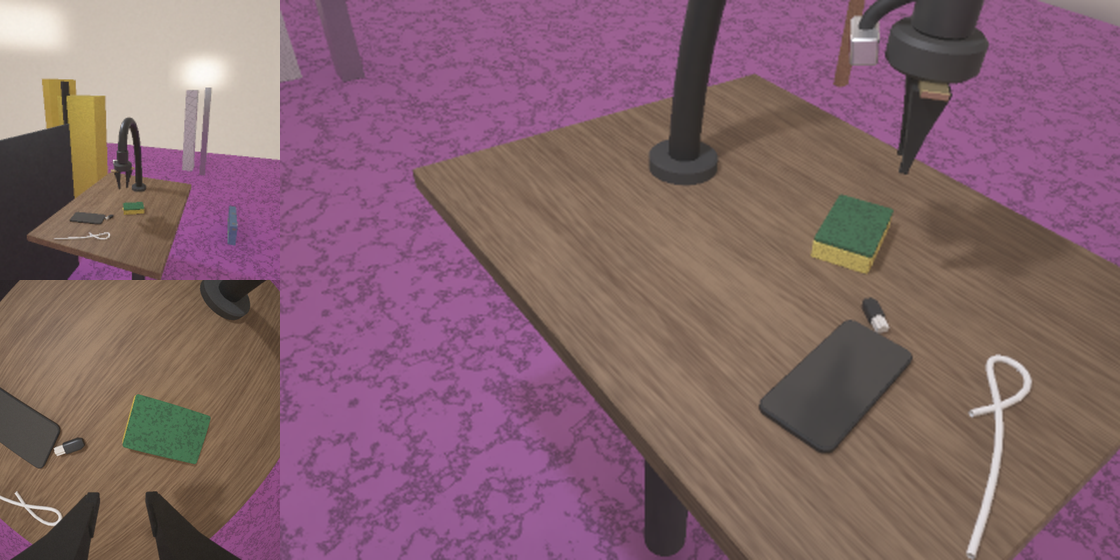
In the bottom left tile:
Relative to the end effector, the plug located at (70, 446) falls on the left.
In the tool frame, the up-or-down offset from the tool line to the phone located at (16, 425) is 27 millimetres up.
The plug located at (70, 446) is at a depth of 228 millimetres.
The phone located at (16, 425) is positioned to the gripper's left.
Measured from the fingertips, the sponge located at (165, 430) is 126 millimetres away.
